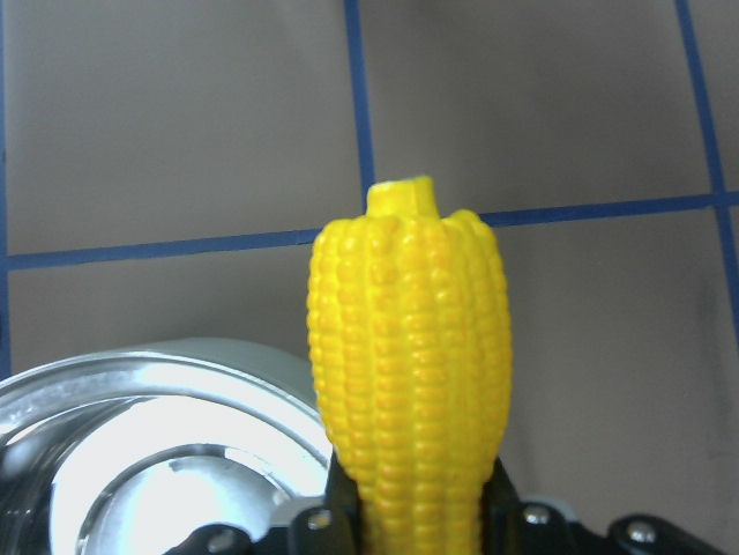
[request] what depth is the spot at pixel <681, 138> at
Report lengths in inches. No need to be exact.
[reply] I'd say 15 in.
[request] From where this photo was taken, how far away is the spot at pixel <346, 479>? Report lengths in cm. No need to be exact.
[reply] Approximately 13 cm.
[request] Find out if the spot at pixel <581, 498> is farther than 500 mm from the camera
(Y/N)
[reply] N
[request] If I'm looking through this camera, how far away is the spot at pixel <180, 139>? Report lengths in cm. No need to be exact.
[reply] Roughly 36 cm.
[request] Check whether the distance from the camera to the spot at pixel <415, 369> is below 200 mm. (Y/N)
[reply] Y
